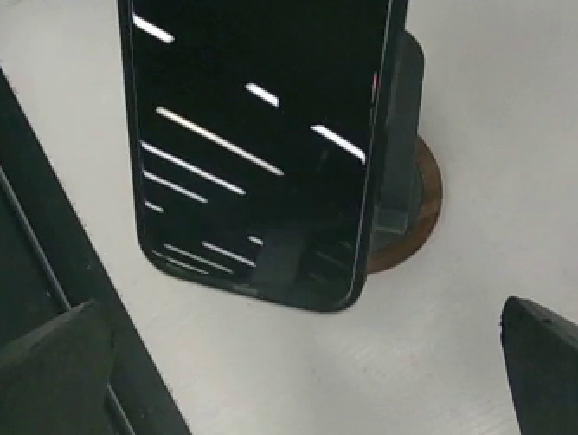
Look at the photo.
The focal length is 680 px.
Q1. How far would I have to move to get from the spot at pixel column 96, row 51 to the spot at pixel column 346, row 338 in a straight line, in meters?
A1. Somewhere around 0.243 m.

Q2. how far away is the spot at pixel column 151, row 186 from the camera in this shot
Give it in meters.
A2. Close to 0.203 m.

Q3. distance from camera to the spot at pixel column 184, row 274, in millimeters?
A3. About 215 mm from the camera.

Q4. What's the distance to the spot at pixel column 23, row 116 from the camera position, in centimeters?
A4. Looks like 44.5 cm.

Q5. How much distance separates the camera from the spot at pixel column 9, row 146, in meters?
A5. Around 0.442 m.

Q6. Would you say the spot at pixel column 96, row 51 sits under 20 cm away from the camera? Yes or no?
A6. no

